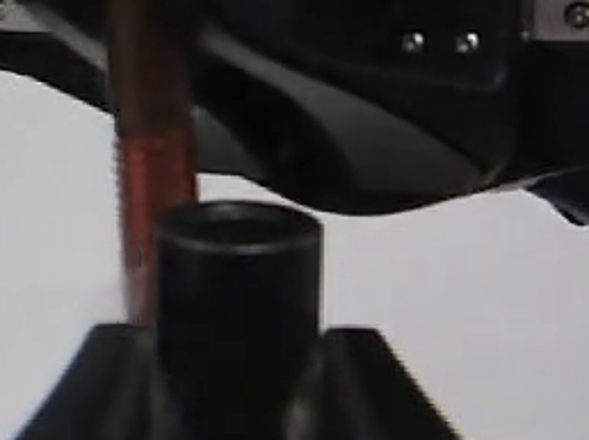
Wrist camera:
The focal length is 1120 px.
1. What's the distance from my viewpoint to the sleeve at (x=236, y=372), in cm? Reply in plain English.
The camera is 10.6 cm from the sleeve at (x=236, y=372).
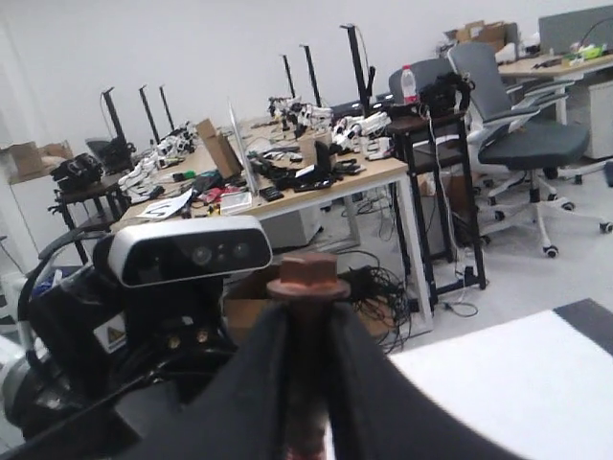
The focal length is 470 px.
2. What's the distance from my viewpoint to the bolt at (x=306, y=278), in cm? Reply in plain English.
The camera is 11.1 cm from the bolt at (x=306, y=278).
